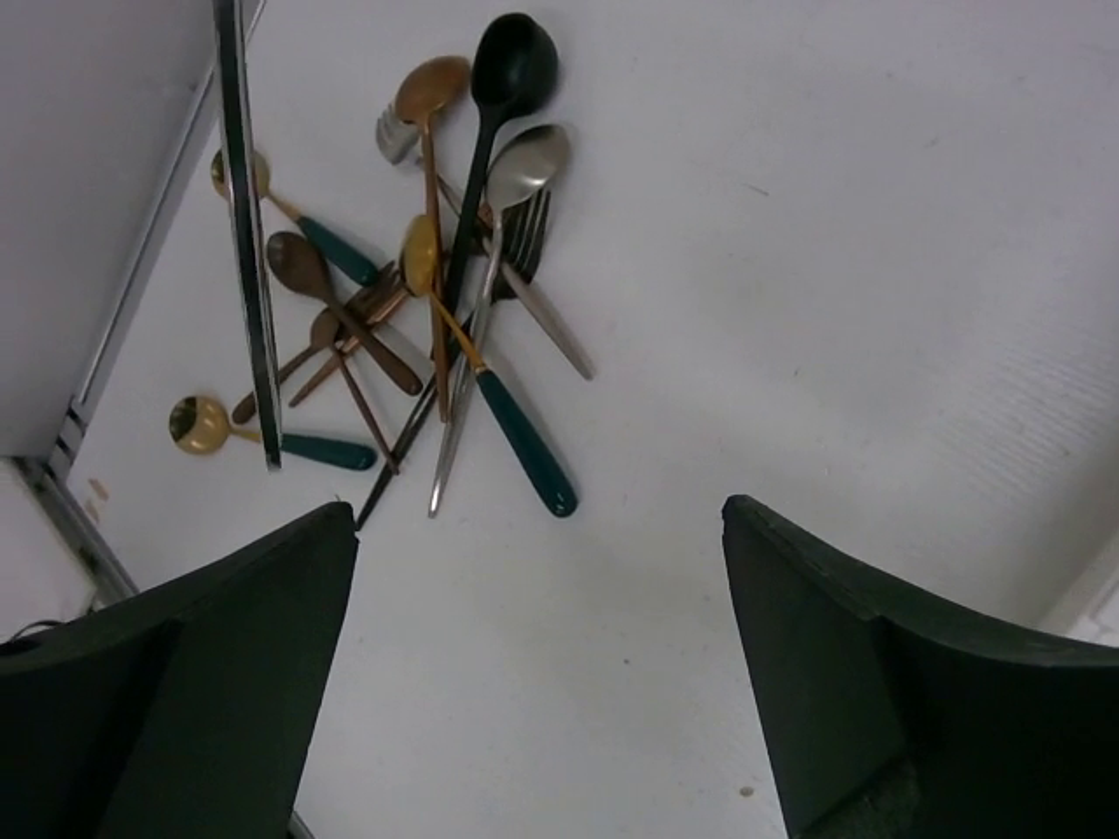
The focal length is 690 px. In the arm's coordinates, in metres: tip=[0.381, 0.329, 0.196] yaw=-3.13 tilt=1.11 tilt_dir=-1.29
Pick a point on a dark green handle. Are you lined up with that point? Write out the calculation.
Dark green handle: pixel (553, 488)
Spot straight below the gripper: (737, 526)
Offset right in the image: about -0.083 m
Offset up in the image: about 0.019 m
Image right, in the arm's axes = (cos(yaw), sin(yaw)) = (cos(-3.13), sin(-3.13)) = (-1.000, -0.012)
Image up, in the arm's axes = (-sin(yaw), cos(yaw)) = (0.012, -1.000)
Move = offset right * image right + offset up * image up = -0.083 * (-1.000, -0.012) + 0.019 * (0.012, -1.000) = (0.083, -0.018) m
New position = tip + move = (0.381, 0.329) + (0.083, -0.018) = (0.464, 0.311) m
Length of the move = sqrt(0.083^2 + (-0.018)^2) = 0.085 m
Lined up (within 0.02 m)? 0.085 >= 0.02, so no
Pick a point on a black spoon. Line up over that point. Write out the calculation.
Black spoon: pixel (514, 74)
Spot straight below the gripper: (737, 526)
Offset right in the image: about -0.091 m
Offset up in the image: about 0.224 m
Image right, in the arm's axes = (cos(yaw), sin(yaw)) = (cos(-3.13), sin(-3.13)) = (-1.000, -0.012)
Image up, in the arm's axes = (-sin(yaw), cos(yaw)) = (0.012, -1.000)
Move = offset right * image right + offset up * image up = -0.091 * (-1.000, -0.012) + 0.224 * (0.012, -1.000) = (0.094, -0.223) m
New position = tip + move = (0.381, 0.329) + (0.094, -0.223) = (0.475, 0.106) m
Length of the move = sqrt(0.094^2 + (-0.223)^2) = 0.242 m
Lined up to begin with (within 0.02 m)? 0.242 >= 0.02, so no
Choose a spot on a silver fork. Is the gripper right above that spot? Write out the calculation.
Silver fork: pixel (397, 138)
Spot straight below the gripper: (737, 526)
Offset right in the image: about -0.178 m
Offset up in the image: about 0.222 m
Image right, in the arm's axes = (cos(yaw), sin(yaw)) = (cos(-3.13), sin(-3.13)) = (-1.000, -0.012)
Image up, in the arm's axes = (-sin(yaw), cos(yaw)) = (0.012, -1.000)
Move = offset right * image right + offset up * image up = -0.178 * (-1.000, -0.012) + 0.222 * (0.012, -1.000) = (0.181, -0.220) m
New position = tip + move = (0.381, 0.329) + (0.181, -0.220) = (0.562, 0.109) m
Length of the move = sqrt(0.181^2 + (-0.220)^2) = 0.285 m
Lined up (within 0.02 m)? 0.285 >= 0.02, so no
